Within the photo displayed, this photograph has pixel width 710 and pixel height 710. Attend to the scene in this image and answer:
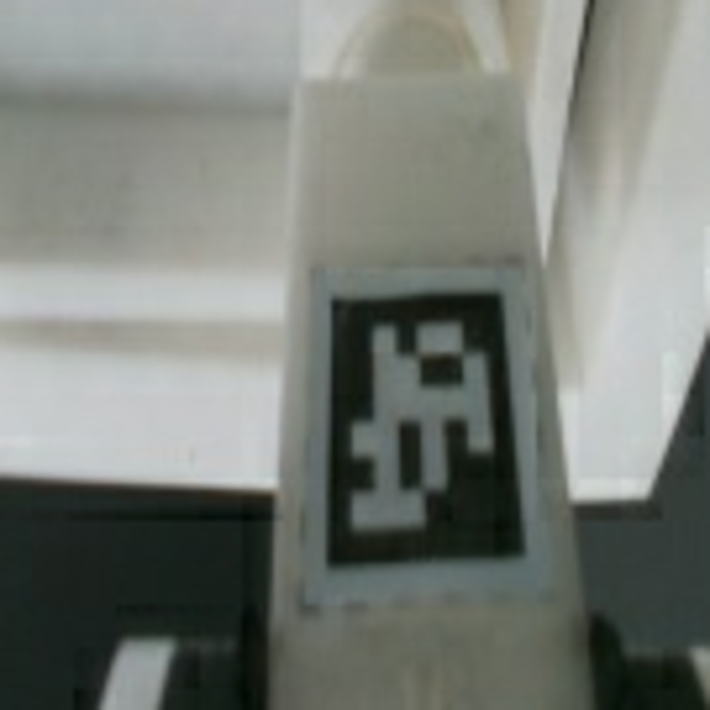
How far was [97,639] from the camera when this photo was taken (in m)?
0.237

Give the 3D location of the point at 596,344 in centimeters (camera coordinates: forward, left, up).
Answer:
(15.3, -4.5, 0.1)

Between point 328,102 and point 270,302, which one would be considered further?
point 270,302

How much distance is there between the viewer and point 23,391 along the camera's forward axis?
15.1 cm

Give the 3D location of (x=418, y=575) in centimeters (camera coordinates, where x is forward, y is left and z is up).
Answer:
(7.6, -0.6, -1.1)

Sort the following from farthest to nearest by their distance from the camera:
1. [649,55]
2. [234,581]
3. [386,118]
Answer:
[234,581] → [649,55] → [386,118]

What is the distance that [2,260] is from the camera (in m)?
0.141

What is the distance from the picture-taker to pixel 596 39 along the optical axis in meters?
0.152

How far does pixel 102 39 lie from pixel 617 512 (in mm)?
148

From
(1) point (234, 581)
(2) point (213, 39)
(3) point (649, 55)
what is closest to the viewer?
(3) point (649, 55)

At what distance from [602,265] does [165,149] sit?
3.18 inches

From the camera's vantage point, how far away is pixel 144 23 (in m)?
0.150

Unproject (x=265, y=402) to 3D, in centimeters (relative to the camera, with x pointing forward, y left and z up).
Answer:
(15.4, 1.7, -0.5)

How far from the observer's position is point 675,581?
0.237 m

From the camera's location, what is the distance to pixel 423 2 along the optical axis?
10.7cm

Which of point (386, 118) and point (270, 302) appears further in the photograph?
point (270, 302)

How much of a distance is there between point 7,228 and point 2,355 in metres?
0.013

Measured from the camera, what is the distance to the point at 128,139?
0.505 feet

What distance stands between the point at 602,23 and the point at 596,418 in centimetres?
4.3

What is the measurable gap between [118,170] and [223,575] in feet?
0.305

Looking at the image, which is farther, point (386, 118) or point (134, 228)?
point (134, 228)

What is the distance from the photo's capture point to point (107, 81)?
15.4 cm

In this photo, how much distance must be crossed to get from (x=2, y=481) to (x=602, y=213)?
146 millimetres
